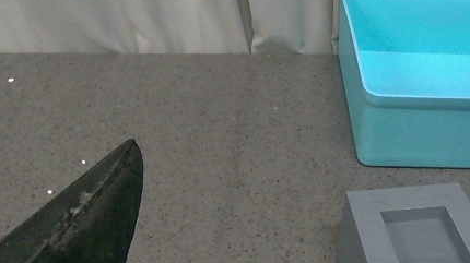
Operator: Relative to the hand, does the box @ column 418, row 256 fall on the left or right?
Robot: right
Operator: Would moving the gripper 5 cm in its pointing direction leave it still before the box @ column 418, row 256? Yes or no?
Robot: Yes
